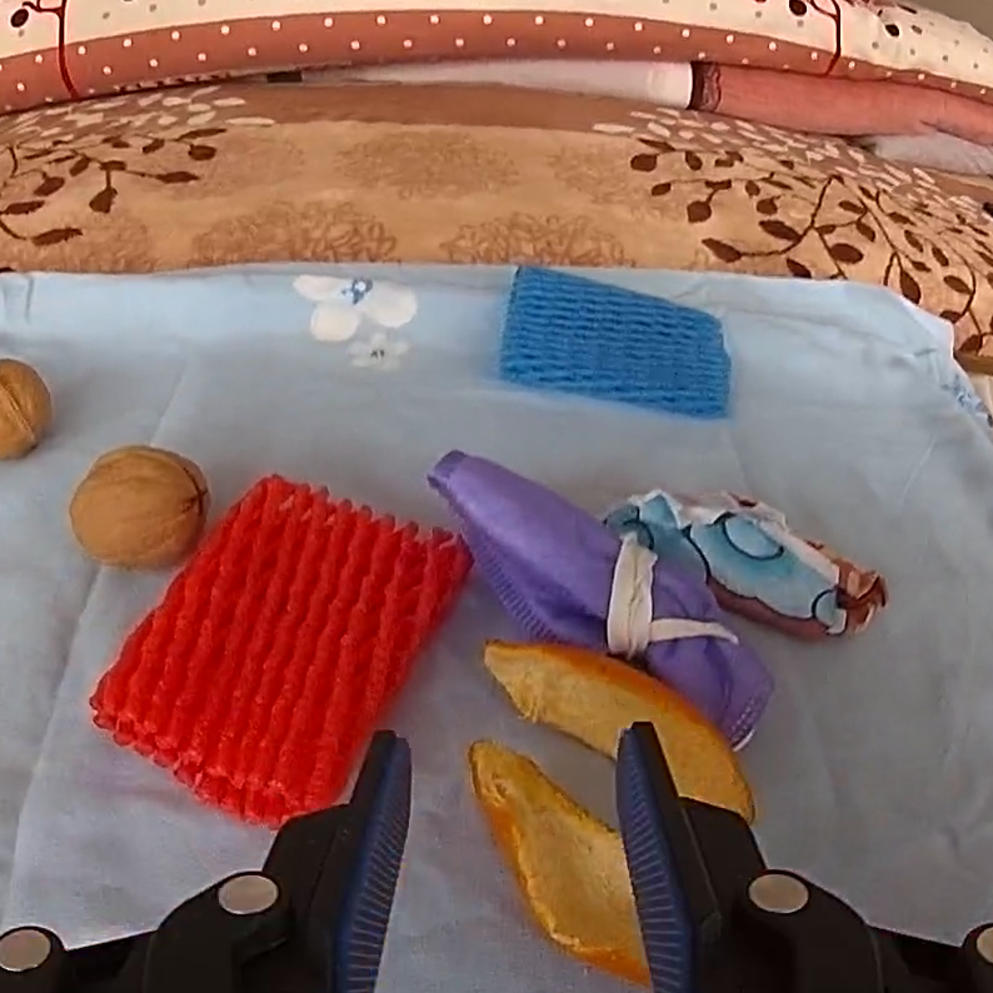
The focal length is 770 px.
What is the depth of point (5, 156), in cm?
37.9
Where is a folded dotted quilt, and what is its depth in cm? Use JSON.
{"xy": [383, 16], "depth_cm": 45.0}
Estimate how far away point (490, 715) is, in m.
0.182
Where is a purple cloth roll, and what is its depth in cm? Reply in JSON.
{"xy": [583, 579], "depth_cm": 17.9}
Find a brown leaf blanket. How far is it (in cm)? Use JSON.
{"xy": [383, 203], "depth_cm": 36.6}
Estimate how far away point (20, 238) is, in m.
0.325
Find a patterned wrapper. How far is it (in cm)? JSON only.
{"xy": [759, 572], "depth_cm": 20.6}
